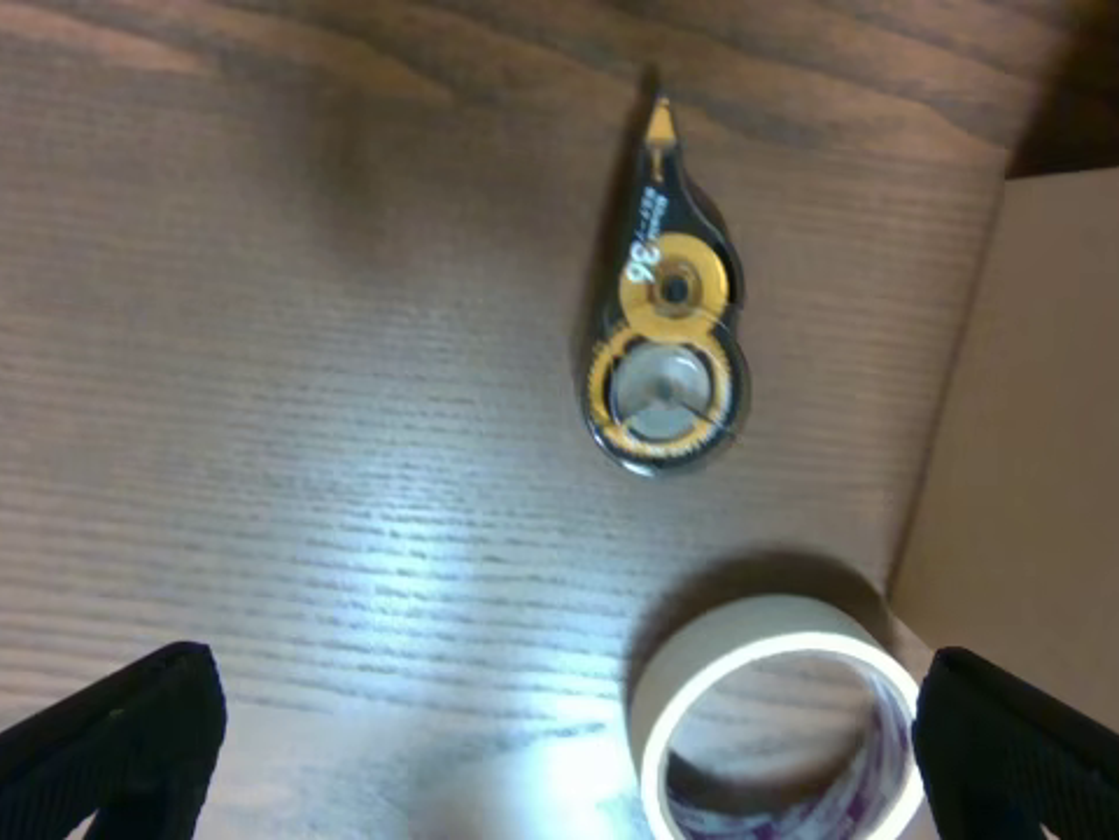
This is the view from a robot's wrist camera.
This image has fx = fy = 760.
Input: Tell me whether the black-and-yellow correction tape dispenser needs to go down or up in the image to reach the white tape roll.
Output: down
Input: Is the black-and-yellow correction tape dispenser over 7.4 centimeters wide?
Output: nope
